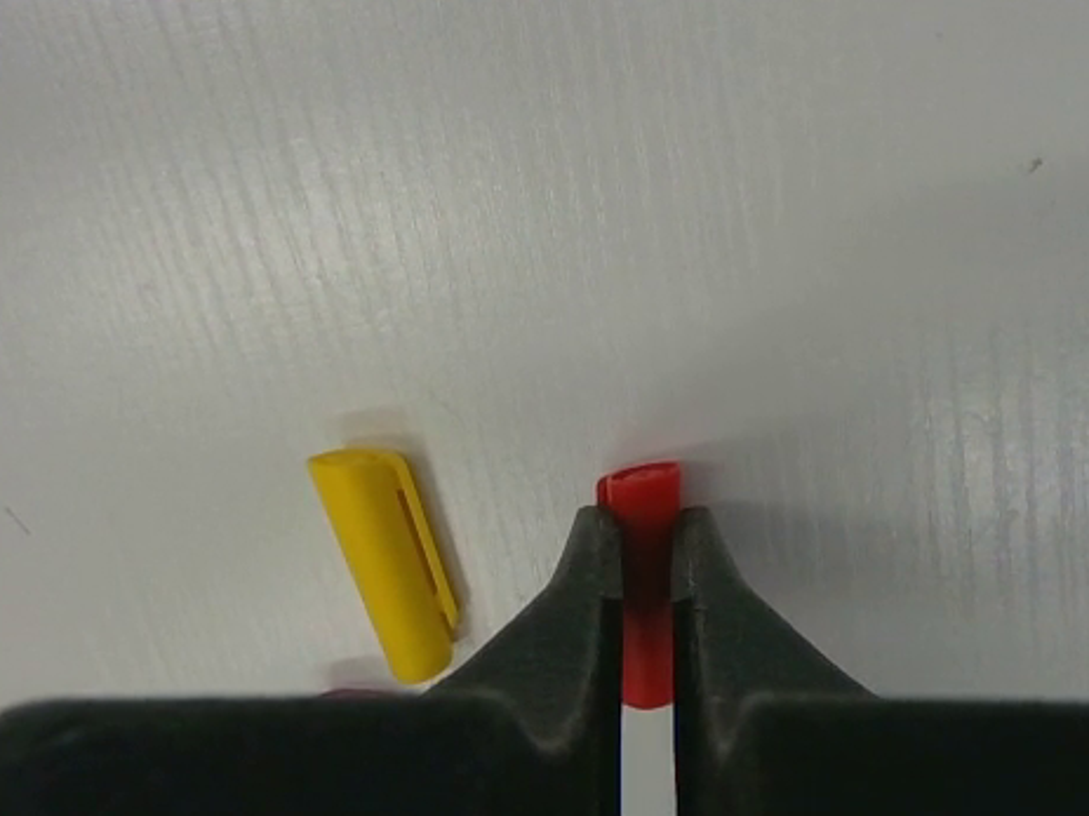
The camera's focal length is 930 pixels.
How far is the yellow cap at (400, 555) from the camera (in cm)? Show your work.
Real size ~ 1.5 cm
Edges: (353, 575), (438, 540)
Apparent size = sqrt((438 - 353)**2 + (575 - 540)**2) = 92 px
Depth = focal length * real size / apparent size = 930 * 1.5 / 92 = 15.2 cm
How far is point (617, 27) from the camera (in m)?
0.129
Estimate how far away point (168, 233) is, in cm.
14.6
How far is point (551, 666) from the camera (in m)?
0.084
